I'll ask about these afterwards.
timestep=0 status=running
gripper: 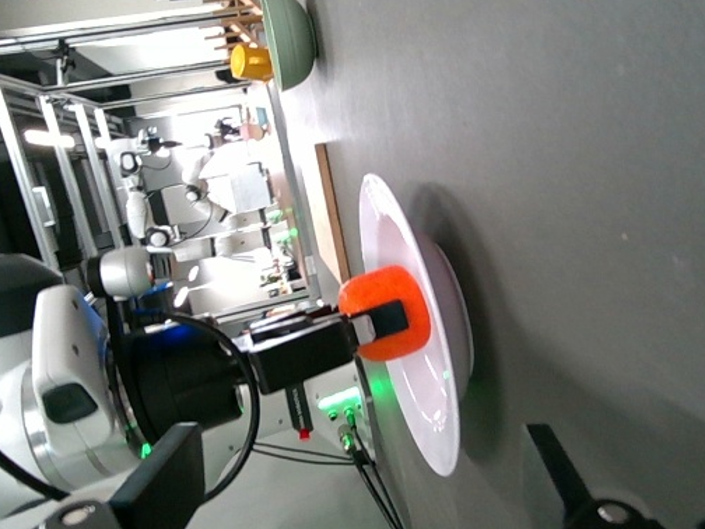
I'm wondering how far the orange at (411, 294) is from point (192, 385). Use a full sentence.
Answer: Measured point to point, point (192, 385) and the orange at (411, 294) are 15.8 centimetres apart.
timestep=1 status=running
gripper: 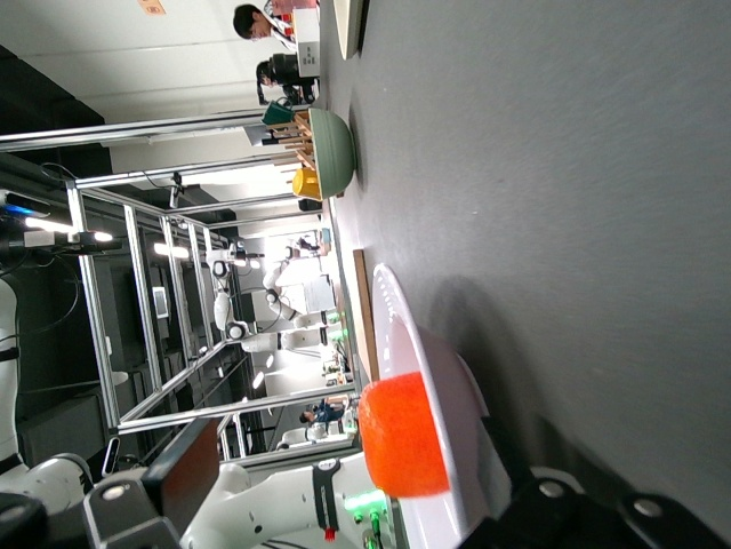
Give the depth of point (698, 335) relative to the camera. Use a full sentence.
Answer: The camera depth at point (698, 335) is 8.3 centimetres.
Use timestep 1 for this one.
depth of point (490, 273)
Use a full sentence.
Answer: From the look of it, point (490, 273) is 18.4 centimetres from the camera.
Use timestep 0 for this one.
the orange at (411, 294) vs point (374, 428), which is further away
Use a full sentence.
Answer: Comparing the orange at (411, 294) with point (374, 428), the object at greater depth is point (374, 428).
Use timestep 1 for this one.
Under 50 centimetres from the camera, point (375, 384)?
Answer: yes
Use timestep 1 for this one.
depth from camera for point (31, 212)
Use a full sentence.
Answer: The camera is separated from point (31, 212) by 78.9 centimetres.
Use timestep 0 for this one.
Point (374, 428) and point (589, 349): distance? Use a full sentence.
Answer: The real-world distance between point (374, 428) and point (589, 349) is approximately 78.6 centimetres.
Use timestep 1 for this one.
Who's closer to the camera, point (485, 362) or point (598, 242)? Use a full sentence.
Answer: Point (485, 362) and point (598, 242) differ in depth, and the closer of them is point (598, 242).
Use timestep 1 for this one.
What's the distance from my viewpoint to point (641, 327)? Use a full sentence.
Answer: The camera sees point (641, 327) at a depth of 9.8 centimetres.
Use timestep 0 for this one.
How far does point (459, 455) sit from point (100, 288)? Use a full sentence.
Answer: Point (100, 288) and point (459, 455) are 30.2 centimetres apart.
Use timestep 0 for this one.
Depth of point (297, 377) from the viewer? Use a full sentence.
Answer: From the lens, point (297, 377) is about 35.3 centimetres away.
